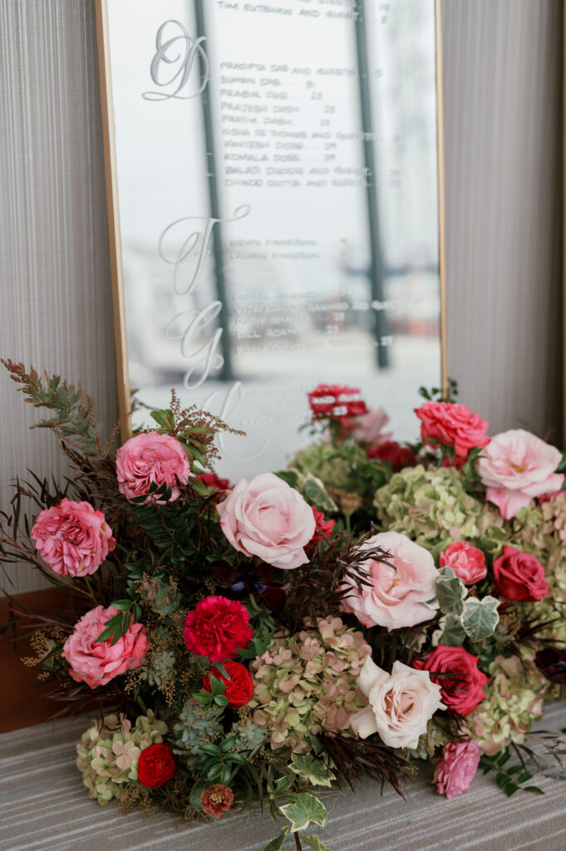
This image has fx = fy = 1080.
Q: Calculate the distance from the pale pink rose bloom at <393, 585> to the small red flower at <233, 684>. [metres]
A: ~0.189 metres
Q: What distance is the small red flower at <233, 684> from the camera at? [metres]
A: ~1.060 metres
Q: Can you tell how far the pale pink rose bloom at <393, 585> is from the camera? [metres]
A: ~1.100 metres
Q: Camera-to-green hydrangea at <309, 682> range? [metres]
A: ~1.085 metres
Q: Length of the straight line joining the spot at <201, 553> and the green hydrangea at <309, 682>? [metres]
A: ~0.172 metres
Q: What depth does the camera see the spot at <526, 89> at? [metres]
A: ~1.451 metres
